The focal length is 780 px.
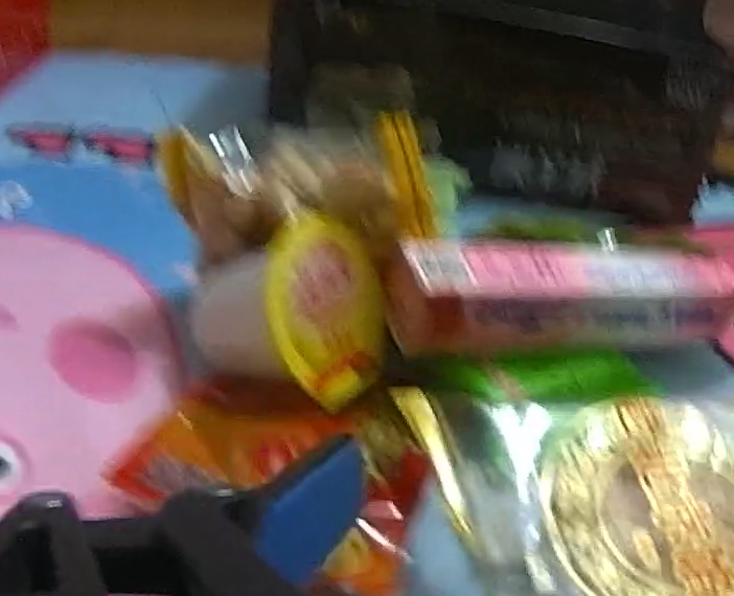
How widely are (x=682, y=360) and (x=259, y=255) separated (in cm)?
14.9

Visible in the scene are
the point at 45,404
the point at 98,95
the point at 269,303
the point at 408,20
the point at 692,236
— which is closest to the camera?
the point at 269,303

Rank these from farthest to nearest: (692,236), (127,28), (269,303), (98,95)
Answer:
(127,28) → (98,95) → (692,236) → (269,303)

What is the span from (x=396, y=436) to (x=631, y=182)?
0.197 m

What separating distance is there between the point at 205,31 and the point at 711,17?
1.001 feet

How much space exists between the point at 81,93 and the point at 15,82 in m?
0.044

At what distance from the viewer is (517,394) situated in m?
0.204

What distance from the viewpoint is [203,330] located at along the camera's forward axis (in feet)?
0.691

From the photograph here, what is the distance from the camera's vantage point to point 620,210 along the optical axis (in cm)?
34.1

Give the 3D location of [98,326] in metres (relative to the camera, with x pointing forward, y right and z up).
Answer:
(0.233, -0.085, -0.009)

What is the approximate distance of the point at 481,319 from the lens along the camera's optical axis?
0.203 meters

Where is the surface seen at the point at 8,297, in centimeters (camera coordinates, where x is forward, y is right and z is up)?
(23.7, -11.9, -0.1)

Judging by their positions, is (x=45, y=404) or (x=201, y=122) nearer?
(x=45, y=404)

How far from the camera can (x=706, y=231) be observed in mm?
335

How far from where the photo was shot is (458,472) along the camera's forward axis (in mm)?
189

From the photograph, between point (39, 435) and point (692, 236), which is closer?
point (39, 435)

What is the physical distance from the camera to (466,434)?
0.197m

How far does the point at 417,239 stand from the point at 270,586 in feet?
0.469

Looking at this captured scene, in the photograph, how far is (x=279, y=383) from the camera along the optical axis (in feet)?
0.658

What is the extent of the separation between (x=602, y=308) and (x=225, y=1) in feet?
1.080

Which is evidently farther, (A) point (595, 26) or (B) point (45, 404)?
(A) point (595, 26)

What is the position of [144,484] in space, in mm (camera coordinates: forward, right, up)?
(166, -51, -41)

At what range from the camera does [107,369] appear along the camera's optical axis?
0.219m
